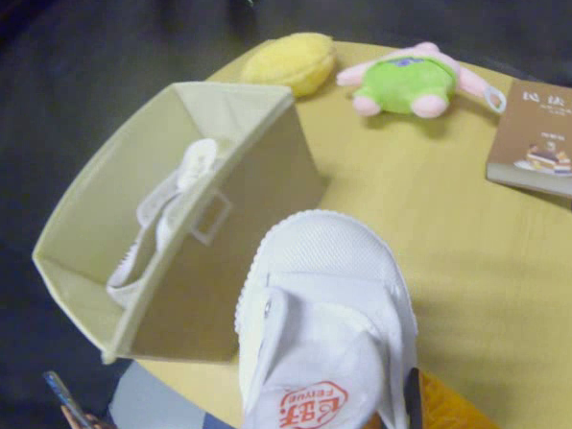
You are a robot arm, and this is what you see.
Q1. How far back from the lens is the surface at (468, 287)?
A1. around 28.4 centimetres

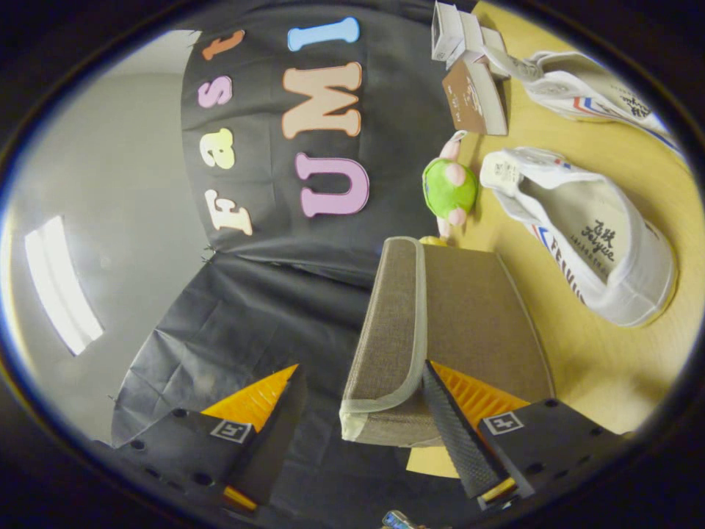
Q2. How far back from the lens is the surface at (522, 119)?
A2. around 21.3 centimetres

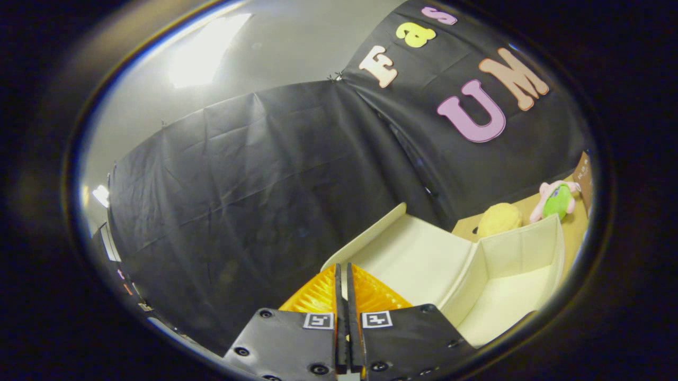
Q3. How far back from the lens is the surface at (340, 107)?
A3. around 101.0 centimetres

